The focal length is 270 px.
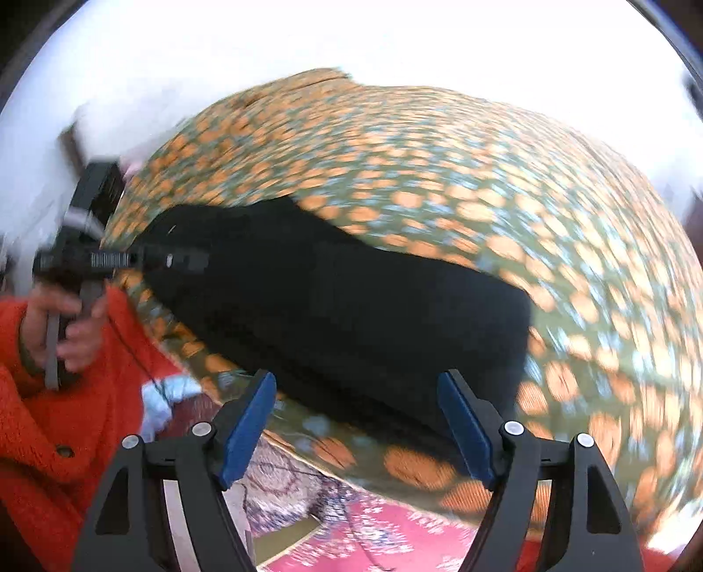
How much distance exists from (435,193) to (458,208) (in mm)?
57

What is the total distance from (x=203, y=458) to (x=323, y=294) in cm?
22.4

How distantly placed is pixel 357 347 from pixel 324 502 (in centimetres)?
52.0

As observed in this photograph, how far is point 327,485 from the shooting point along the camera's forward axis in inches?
21.16

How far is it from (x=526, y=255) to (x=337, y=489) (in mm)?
611

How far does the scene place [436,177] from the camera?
0.458m

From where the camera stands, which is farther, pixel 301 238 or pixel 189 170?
pixel 189 170

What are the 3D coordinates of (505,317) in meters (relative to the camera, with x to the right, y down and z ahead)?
(0.143, 0.015, 0.231)

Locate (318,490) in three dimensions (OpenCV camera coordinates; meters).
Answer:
(-0.089, 0.448, 0.529)

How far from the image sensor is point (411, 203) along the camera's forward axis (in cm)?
40.4

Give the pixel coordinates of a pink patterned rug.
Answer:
(387, 537)

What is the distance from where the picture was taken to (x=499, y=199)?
0.391 m

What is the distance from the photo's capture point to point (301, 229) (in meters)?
0.357

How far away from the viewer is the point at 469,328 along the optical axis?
229 mm

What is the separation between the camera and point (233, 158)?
2.359ft

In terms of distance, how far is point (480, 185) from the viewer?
1.387ft

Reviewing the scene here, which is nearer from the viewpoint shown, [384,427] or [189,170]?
[384,427]

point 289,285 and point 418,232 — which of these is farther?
point 418,232
